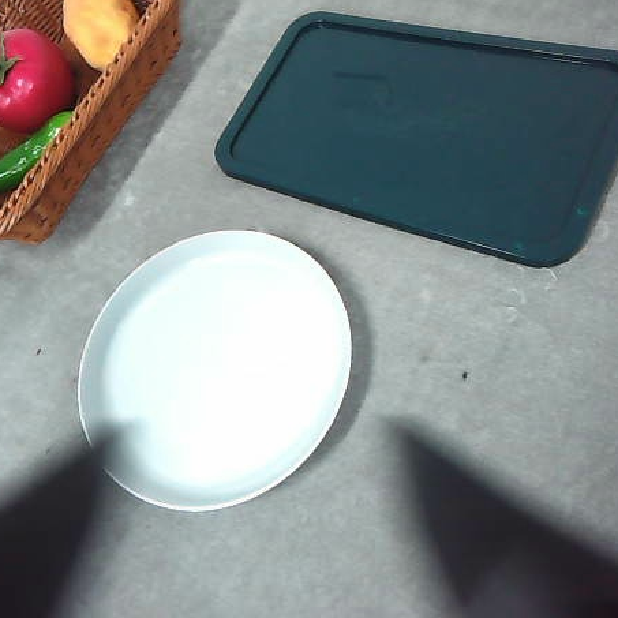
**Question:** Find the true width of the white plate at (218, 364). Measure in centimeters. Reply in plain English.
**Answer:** The estimated width of the white plate at (218, 364) is 16.9 cm.

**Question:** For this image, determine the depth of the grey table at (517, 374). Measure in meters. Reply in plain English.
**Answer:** The distance from the camera to the grey table at (517, 374) is 0.349 m.

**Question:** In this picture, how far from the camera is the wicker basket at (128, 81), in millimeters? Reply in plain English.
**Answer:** The range from the camera to the wicker basket at (128, 81) is 509 mm.

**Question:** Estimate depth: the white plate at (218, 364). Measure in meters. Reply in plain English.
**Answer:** The depth of the white plate at (218, 364) is 0.406 m.

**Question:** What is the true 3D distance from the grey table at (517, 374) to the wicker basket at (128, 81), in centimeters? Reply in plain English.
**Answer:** The direct distance between the grey table at (517, 374) and the wicker basket at (128, 81) works out to 37.1 cm.

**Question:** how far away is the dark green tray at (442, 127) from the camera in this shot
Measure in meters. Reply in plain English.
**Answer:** In camera coordinates, the dark green tray at (442, 127) has a depth of 0.433 m.

